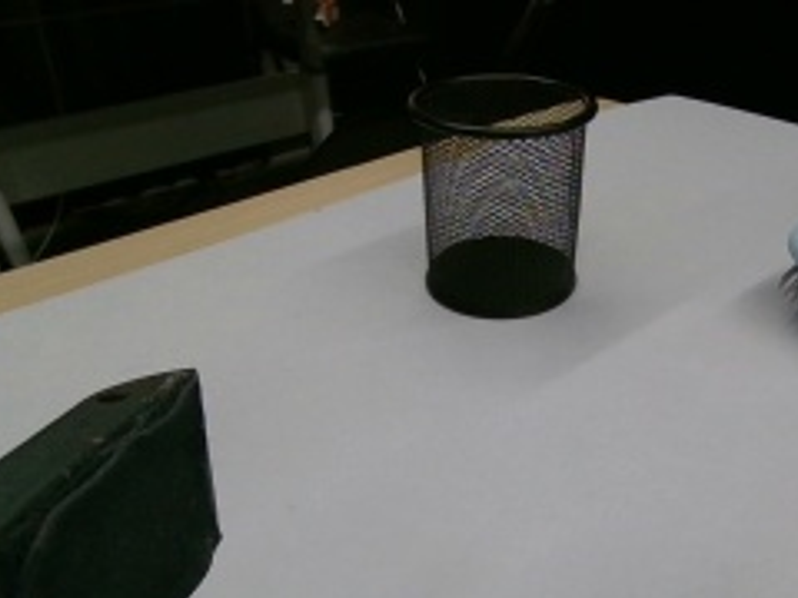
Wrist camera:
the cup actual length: 5 inches
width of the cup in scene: 3 inches
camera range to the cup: 14 inches
